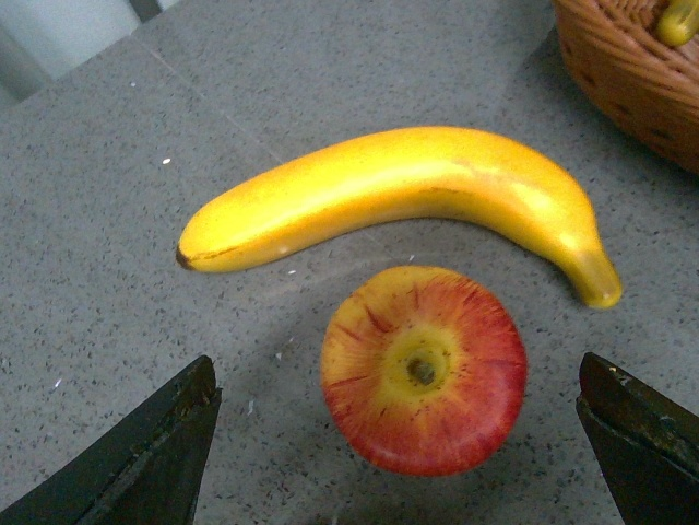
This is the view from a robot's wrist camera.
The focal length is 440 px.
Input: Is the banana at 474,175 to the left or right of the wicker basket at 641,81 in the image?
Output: left
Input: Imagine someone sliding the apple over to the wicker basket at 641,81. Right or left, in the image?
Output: right
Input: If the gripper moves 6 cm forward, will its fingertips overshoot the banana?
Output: no
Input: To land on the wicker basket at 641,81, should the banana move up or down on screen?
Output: up
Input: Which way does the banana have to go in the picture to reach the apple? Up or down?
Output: down
